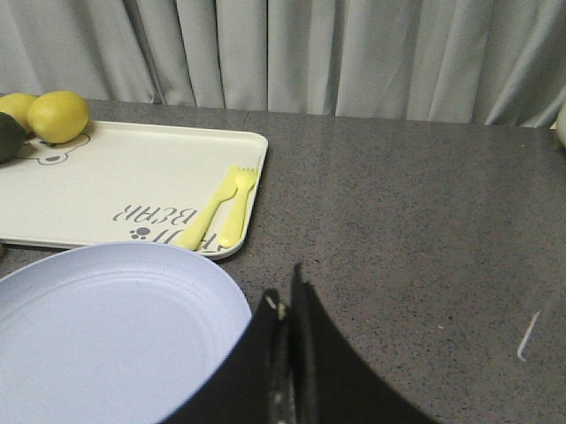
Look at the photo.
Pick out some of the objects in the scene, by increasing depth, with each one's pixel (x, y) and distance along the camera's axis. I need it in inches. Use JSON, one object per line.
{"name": "white plate", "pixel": [125, 332], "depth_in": 13.6}
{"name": "yellow plastic fork", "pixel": [191, 237], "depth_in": 17.1}
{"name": "yellow plastic fork", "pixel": [231, 232], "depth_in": 17.3}
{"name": "white plate", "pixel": [115, 181], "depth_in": 20.4}
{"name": "yellow lemon", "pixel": [56, 117], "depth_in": 21.8}
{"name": "yellow lemon", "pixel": [17, 105], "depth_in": 22.2}

